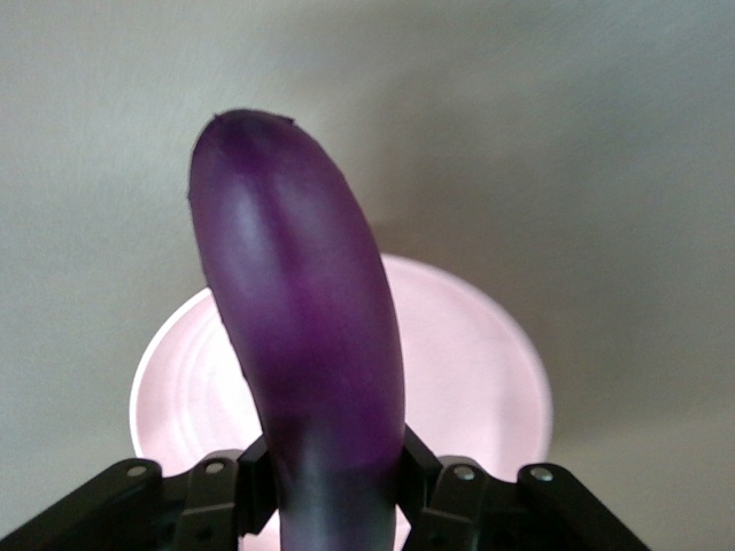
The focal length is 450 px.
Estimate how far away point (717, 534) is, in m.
0.281
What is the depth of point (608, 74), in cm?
17.7
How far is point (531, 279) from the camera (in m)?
0.211
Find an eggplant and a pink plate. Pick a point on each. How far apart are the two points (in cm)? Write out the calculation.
Eggplant: pixel (292, 264), depth ≈ 8.7 cm
Pink plate: pixel (478, 396), depth ≈ 22.8 cm
Difference in the image plane ≈ 9.4 cm
Depth difference = 22.8 − 8.7 = 14.1 cm
Straight-line distance = √(difference in the image plane² + depth difference²) = √(9.4² + 14.1²) = 16.9 cm
